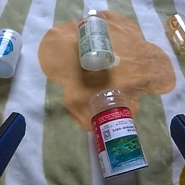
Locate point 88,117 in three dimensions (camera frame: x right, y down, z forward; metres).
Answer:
(-0.006, 0.040, 0.281)

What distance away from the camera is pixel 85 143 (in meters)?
0.26

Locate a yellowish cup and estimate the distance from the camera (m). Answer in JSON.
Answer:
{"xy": [181, 29], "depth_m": 0.332}

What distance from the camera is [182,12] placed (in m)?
0.42

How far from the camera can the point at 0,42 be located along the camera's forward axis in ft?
0.84

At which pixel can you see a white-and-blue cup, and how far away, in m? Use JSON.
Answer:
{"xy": [2, 53], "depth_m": 0.250}

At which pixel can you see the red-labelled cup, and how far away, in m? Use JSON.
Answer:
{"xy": [117, 134], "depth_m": 0.211}

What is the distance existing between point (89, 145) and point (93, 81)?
4.51 inches

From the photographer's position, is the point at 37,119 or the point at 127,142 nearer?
the point at 127,142

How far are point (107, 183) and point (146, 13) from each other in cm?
40.4

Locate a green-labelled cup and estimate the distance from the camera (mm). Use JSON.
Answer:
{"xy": [95, 41], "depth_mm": 281}

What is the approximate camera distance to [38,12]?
37.0 cm

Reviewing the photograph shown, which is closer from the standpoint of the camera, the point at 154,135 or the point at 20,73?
the point at 154,135

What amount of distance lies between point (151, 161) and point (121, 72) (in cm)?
16.9

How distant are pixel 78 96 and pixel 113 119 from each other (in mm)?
92

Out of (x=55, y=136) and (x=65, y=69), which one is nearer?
(x=55, y=136)

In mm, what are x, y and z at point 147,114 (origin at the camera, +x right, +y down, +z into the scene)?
(94, 40, 286)

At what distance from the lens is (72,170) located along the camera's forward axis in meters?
0.24

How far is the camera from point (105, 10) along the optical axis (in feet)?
1.31

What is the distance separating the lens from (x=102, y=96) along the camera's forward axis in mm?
247

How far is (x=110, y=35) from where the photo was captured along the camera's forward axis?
0.36 metres
